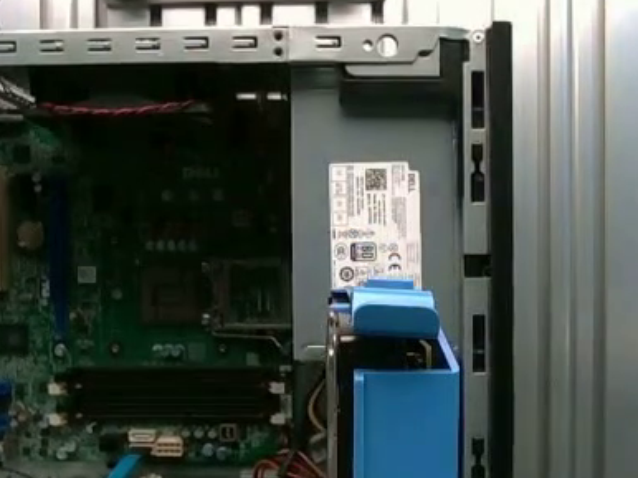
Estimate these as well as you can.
### depth of the spot at pixel [245, 306]
0.442 m

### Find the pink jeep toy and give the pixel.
pink jeep toy not visible

### Depth of the disk from the viewer?
0.120 m

### What is the distance between the camera and the spot at pixel [288, 316]?
0.435 m

